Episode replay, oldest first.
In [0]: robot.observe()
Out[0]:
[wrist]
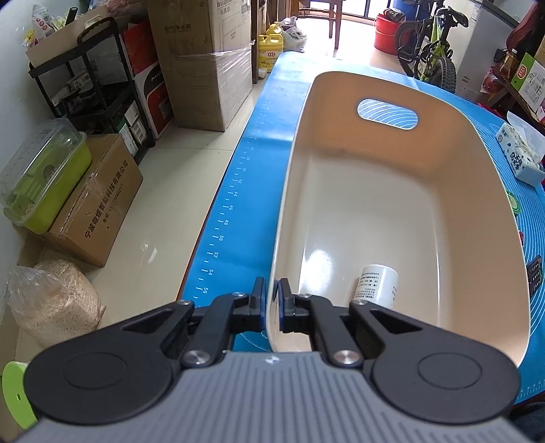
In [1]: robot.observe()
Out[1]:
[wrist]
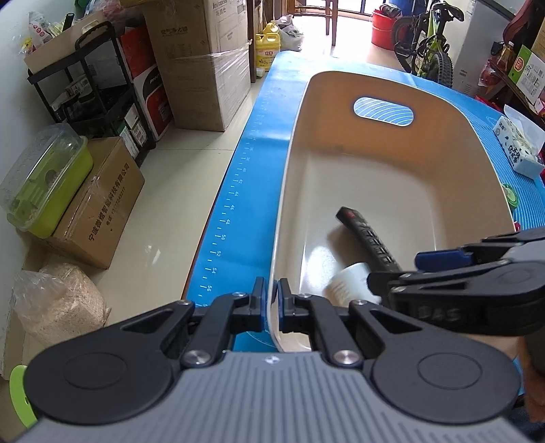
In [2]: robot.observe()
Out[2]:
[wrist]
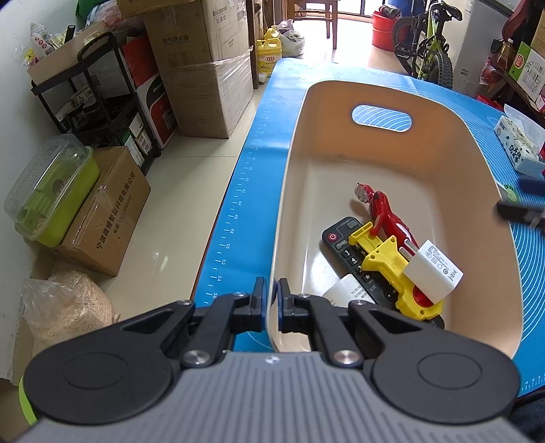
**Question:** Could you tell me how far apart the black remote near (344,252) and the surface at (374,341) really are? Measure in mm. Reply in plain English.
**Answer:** About 182 mm.

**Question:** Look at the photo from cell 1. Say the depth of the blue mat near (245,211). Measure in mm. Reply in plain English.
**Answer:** Depth: 287 mm.

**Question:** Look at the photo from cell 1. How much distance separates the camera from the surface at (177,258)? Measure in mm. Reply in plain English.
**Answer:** 734 mm or so.

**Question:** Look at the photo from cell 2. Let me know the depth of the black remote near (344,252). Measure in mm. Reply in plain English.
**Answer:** Roughly 245 mm.

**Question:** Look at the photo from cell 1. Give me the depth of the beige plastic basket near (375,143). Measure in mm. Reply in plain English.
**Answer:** It's roughly 311 mm from the lens.

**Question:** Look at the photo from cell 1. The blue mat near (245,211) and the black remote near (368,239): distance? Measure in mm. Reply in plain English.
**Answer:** That's roughly 137 mm.

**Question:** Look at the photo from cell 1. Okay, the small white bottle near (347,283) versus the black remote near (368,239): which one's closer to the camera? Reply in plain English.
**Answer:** That's the small white bottle.

